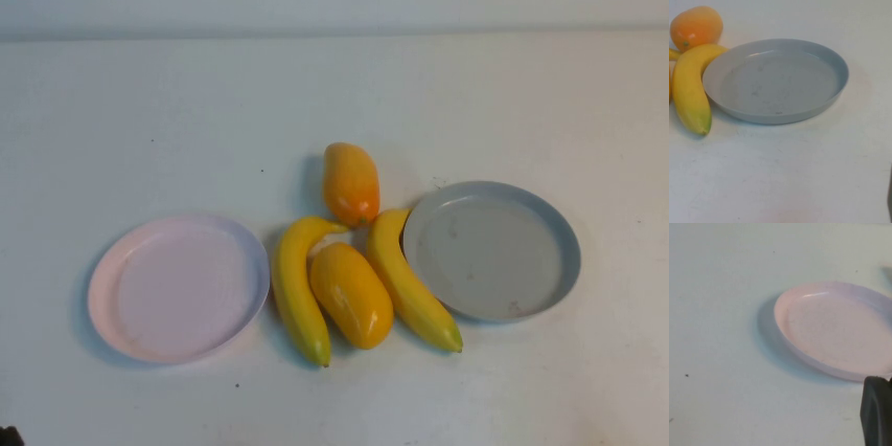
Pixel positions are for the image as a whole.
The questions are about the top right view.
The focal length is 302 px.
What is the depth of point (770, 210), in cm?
24.3
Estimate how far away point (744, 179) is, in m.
0.266
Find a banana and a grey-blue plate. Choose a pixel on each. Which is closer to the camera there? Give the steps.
Banana: pixel (691, 94), depth: about 31.4 cm
Grey-blue plate: pixel (776, 81), depth: about 37.3 cm
Comparison: 31.4 < 37.3
Closer: banana
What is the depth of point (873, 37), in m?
0.473
